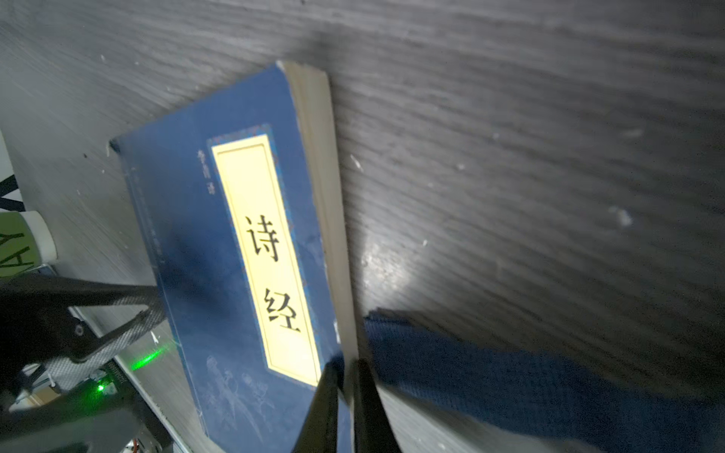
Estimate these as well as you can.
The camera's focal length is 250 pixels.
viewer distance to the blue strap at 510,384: 2.7 inches
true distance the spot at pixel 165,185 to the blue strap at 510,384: 5.7 inches
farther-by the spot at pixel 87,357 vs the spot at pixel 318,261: 3.0 inches
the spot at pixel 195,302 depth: 5.1 inches
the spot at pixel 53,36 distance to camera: 6.2 inches
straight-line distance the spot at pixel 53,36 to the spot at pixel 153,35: 4.7 inches
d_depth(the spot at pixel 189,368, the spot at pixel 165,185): 1.7 inches
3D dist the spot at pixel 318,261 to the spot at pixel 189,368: 5.4 inches
